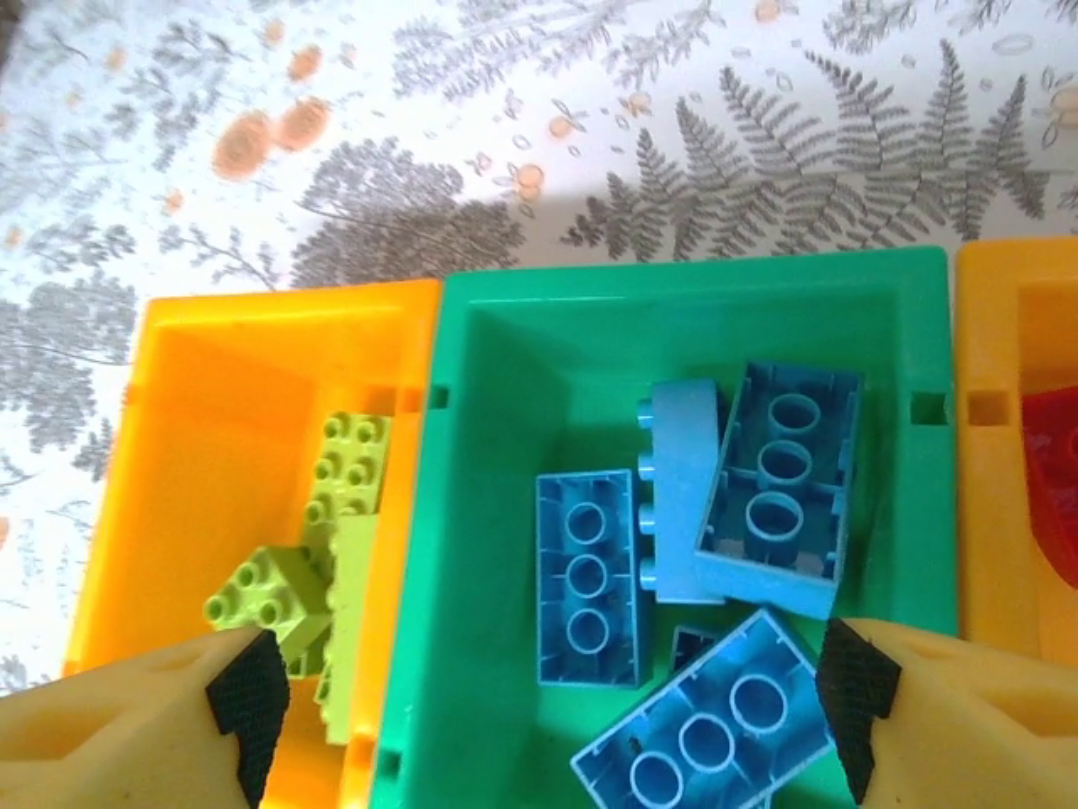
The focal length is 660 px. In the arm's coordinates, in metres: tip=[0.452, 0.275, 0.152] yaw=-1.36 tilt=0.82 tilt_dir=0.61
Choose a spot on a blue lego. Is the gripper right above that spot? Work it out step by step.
Blue lego: pixel (593, 607)
Where the gripper would land: (694, 629)
Gap right in the image ≈ -0.030 m
Gap up in the image ≈ 0.006 m
Image right, in the arm's axes = (cos(yaw), sin(yaw)) = (cos(-1.36), sin(-1.36)) = (0.209, -0.978)
Image up, in the arm's axes = (-sin(yaw), cos(yaw)) = (0.978, 0.209)
Move = gap right × image right + gap up × image up = -0.030 × (0.209, -0.978) + 0.006 × (0.978, 0.209) = (0.000, 0.031) m
Goal = tip + move = (0.452, 0.275) + (0.000, 0.031) = (0.452, 0.306) m
Length of the move = √(0.000² + 0.031²) = 0.031 m
Lined up (within 0.02 m)? 0.031 ≥ 0.02, so no
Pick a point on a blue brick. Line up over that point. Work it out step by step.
Blue brick: pixel (683, 413)
Where the gripper would land: (694, 629)
Gap right in the image ≈ 0.005 m
Gap up in the image ≈ 0.059 m
Image right, in the arm's axes = (cos(yaw), sin(yaw)) = (cos(-1.36), sin(-1.36)) = (0.209, -0.978)
Image up, in the arm's axes = (-sin(yaw), cos(yaw)) = (0.978, 0.209)
Move = gap right × image right + gap up × image up = 0.005 × (0.209, -0.978) + 0.059 × (0.978, 0.209) = (0.059, 0.007) m
Goal = tip + move = (0.452, 0.275) + (0.059, 0.007) = (0.511, 0.282) m
Length of the move = √(0.059² + 0.007²) = 0.059 m
Lined up already (within 0.02 m)? 0.059 ≥ 0.02, so no
